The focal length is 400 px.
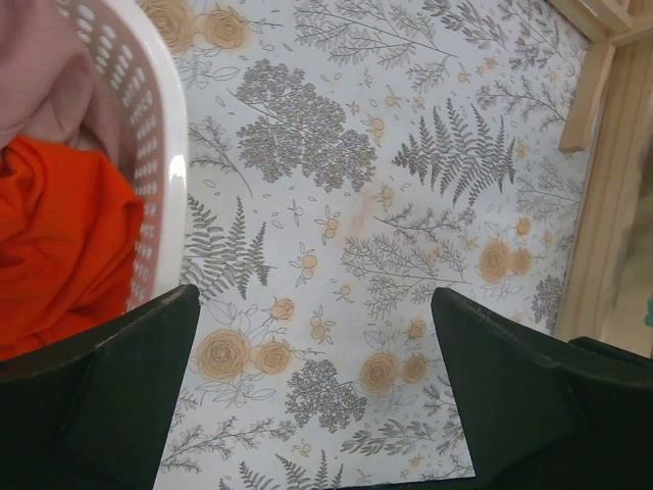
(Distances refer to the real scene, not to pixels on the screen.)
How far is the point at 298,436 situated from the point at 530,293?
29.9 cm

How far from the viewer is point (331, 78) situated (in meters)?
0.322

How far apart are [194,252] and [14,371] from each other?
0.220 meters

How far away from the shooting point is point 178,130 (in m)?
0.195

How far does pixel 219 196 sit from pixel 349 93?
0.138 metres

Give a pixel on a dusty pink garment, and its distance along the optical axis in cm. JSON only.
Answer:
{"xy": [41, 71], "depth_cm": 17.6}

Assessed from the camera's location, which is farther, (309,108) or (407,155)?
(407,155)

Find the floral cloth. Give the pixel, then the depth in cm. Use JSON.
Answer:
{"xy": [316, 388], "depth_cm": 34.2}

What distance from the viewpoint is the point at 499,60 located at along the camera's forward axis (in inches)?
15.69

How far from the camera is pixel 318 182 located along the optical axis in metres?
0.326

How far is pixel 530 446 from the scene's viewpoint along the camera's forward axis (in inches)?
3.25

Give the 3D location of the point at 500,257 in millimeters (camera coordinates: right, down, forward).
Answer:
(193, 10, 423)

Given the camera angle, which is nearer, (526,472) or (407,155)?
(526,472)

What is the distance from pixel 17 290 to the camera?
0.646ft

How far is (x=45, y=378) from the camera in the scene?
0.068 meters

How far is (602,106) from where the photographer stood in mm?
470

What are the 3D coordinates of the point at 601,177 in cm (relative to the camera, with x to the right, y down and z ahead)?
(32.7, -8.3, 45.7)

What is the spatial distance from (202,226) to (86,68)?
0.403 feet

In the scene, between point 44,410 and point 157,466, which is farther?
point 157,466
